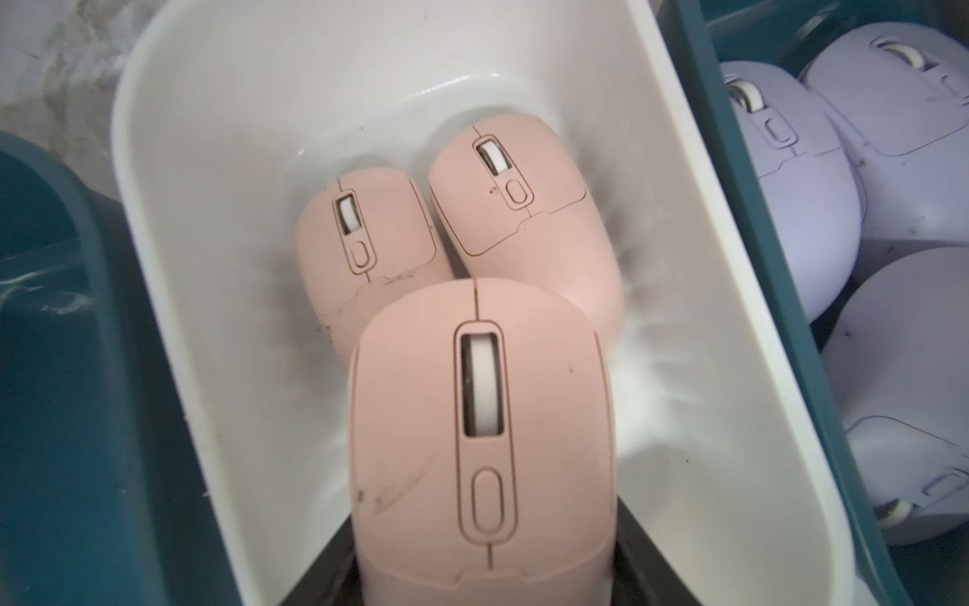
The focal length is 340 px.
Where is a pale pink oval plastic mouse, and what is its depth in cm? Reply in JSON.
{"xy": [482, 483], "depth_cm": 6.2}
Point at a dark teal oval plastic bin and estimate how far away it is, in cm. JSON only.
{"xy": [109, 531], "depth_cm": 15.3}
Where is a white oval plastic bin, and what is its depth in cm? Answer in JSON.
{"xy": [270, 95], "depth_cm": 12.3}
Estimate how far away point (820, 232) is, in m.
0.119
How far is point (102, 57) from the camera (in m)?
0.164
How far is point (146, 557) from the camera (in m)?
0.097
